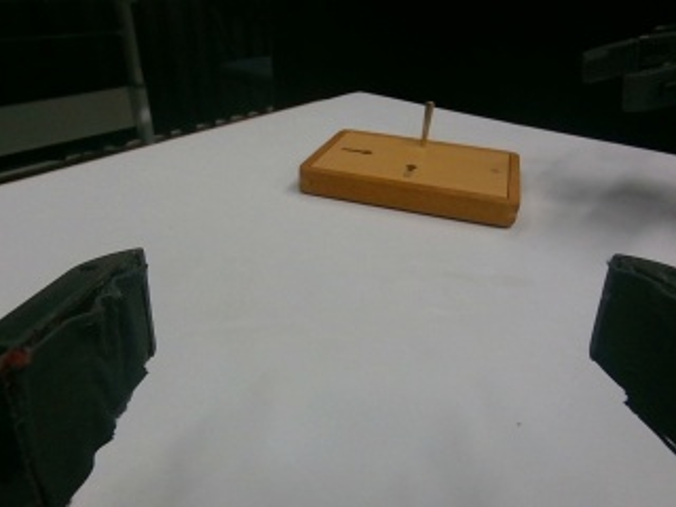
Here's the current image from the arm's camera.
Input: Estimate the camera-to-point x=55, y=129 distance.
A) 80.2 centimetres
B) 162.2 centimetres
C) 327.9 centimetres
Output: B
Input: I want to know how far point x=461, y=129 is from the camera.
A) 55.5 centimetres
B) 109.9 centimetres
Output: A
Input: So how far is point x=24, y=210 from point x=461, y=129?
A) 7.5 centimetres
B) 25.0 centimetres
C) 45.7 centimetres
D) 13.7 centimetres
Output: C
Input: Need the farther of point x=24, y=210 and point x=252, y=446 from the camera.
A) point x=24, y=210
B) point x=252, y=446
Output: A
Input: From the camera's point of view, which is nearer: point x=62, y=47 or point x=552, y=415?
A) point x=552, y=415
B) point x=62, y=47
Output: A
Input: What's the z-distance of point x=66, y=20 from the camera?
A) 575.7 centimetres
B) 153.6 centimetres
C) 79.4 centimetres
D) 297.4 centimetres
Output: B
